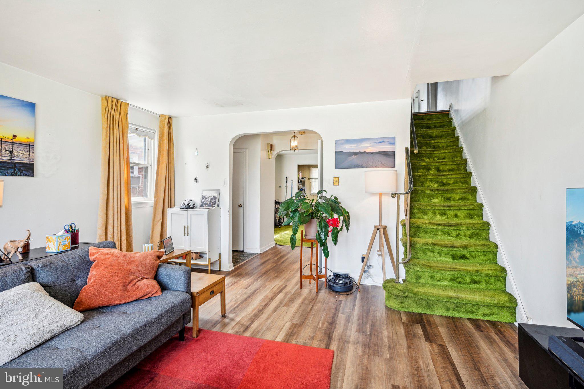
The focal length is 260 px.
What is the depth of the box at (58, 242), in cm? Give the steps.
Opposite edges: (46, 242), (70, 242)
Real size ≈ 19.5 cm
Size in pixels = 70 − 46 = 24 px
Distance from the camera = focal length × real size ÷ size in pixels = 260 × 19.5 ÷ 24 = 211.2 cm
